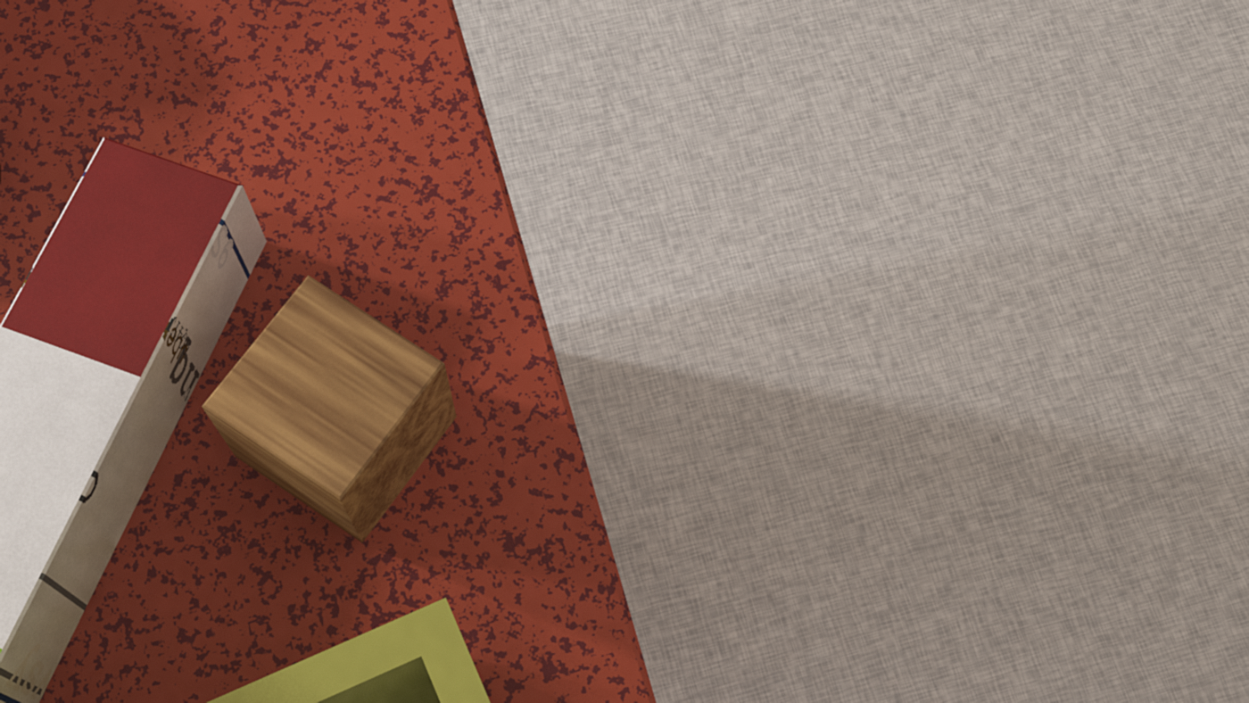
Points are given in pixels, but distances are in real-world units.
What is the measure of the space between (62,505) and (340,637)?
0.266 ft

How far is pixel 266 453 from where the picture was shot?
413 mm

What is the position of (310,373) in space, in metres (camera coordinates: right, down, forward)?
(-0.081, 0.006, 0.415)

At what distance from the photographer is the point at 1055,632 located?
1.345 metres

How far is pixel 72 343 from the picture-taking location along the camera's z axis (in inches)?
16.66

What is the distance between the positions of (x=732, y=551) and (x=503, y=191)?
0.914m

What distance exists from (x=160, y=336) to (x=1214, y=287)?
1233 millimetres

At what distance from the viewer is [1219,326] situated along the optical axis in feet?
4.755

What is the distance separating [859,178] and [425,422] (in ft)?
3.642

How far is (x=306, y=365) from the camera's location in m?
0.416

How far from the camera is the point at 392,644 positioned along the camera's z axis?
0.360m

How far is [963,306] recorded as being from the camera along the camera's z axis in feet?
4.758

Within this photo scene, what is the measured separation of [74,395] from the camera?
0.418 metres

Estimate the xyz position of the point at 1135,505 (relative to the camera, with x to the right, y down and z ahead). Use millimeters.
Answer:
(442, 133, 1387)

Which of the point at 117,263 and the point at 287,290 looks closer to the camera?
the point at 117,263

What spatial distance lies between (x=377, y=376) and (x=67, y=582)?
97mm

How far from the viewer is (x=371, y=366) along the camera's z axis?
0.416 meters

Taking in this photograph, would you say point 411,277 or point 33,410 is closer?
point 33,410

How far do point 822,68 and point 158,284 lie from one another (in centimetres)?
117.7

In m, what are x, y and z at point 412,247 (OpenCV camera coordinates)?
(-0.063, -0.031, 0.477)
